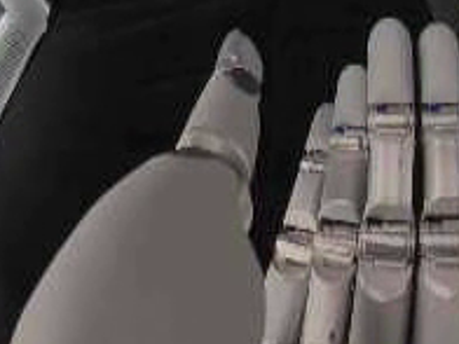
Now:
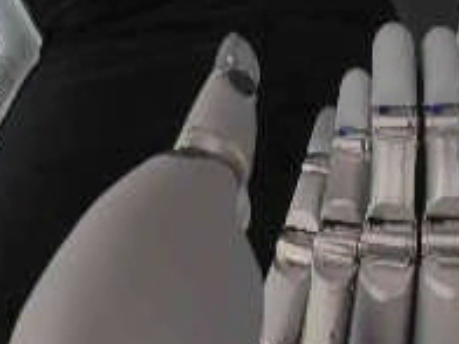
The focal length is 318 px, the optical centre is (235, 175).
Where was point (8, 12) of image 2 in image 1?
out of view
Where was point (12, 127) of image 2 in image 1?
[24, 97]
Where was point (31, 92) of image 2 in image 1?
[42, 61]
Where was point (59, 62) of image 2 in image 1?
[68, 27]
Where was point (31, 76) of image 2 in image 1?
[41, 43]
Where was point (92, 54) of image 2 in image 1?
[101, 19]
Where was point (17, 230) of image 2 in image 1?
[33, 197]
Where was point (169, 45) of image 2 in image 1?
[179, 4]
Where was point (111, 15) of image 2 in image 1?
out of view
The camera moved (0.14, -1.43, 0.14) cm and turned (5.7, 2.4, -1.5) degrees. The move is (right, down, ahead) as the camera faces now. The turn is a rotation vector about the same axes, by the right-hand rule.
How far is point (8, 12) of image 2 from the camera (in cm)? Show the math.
Same point in image 1: out of view, so can't triangulate
Depth by eye ≈ 117.4 cm
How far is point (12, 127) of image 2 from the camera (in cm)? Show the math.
Same point in image 1: (24, 97)
Lens distortion: too large to triangulate
Depth by eye ≈ 120.3 cm
